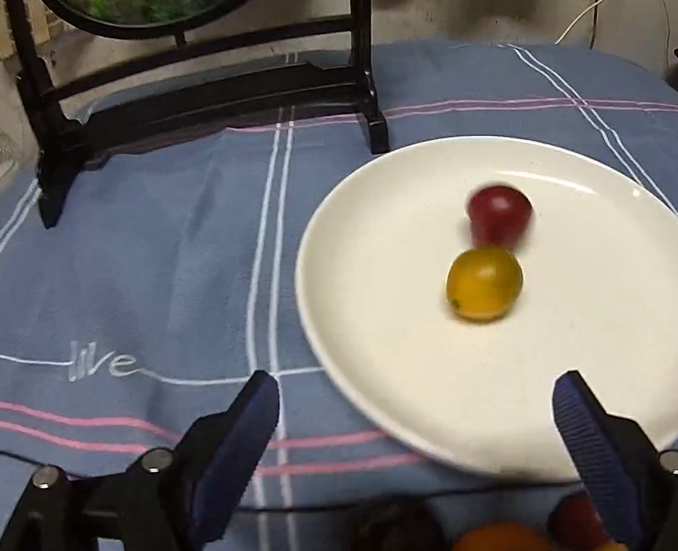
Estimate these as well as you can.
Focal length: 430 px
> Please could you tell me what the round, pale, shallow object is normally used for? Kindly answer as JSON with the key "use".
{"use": "holding or serving food"}
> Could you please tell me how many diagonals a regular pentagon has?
A regular pentagon has five diagonals.
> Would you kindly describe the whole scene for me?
Two small round fruit-like items, one dark red and one yellow, sit on a round pale dish on a blue cloth with white and pink lines. A black stand is behind it to the left, and more round items are partly visible at the bottom edge. The two dark fingers of a gripper reach in from the lower part of the view.
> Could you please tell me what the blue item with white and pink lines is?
A tablecloth or similar fabric.
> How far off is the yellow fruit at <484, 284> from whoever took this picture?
Around 207 mm
